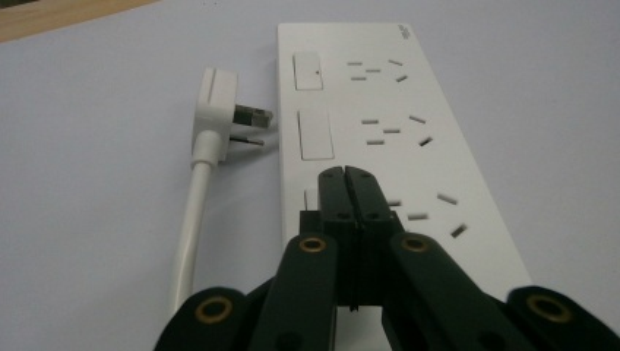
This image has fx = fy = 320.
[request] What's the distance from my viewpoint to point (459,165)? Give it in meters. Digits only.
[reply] 0.136
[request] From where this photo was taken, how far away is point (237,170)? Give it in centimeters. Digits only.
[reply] 15.9
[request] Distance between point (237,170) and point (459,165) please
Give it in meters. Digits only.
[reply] 0.103
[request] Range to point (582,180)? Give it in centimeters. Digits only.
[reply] 16.5
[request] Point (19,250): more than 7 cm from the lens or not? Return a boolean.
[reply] true
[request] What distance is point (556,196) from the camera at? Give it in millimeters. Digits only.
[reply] 158
